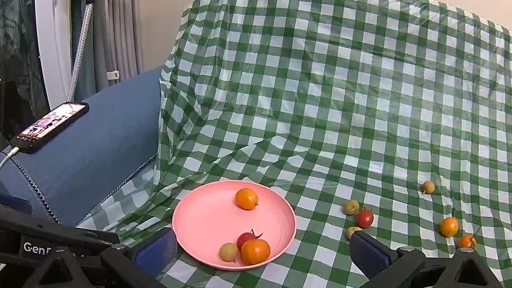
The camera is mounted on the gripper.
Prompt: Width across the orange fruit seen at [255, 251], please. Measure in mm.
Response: 41 mm

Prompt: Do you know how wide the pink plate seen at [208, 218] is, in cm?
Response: 19.7 cm

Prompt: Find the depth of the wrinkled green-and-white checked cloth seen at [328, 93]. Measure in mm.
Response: 671 mm

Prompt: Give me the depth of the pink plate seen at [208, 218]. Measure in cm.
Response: 45.0 cm

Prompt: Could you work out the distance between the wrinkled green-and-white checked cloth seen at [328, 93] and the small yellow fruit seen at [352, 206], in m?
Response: 0.326 m

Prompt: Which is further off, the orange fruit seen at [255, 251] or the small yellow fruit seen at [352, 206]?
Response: The small yellow fruit

